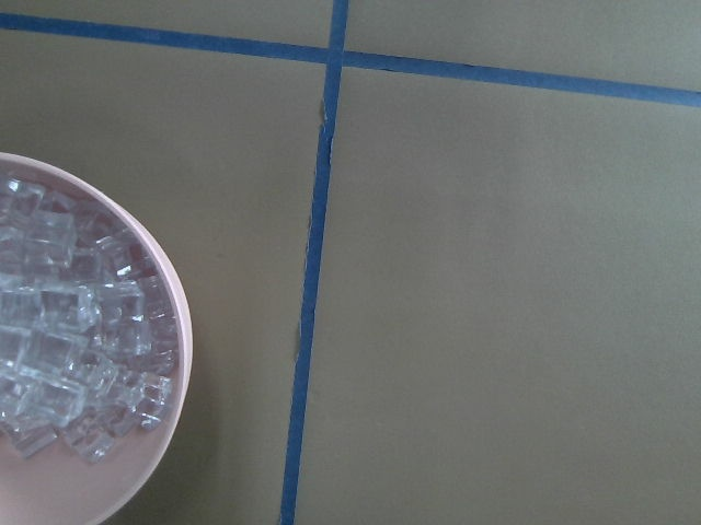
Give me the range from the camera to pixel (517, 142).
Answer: 13.4 inches
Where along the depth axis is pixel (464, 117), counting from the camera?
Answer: 13.4 inches
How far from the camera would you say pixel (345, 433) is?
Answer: 13.8 inches
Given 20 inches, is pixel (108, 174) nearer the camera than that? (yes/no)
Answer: Yes
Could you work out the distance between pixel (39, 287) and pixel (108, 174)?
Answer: 3.7 inches
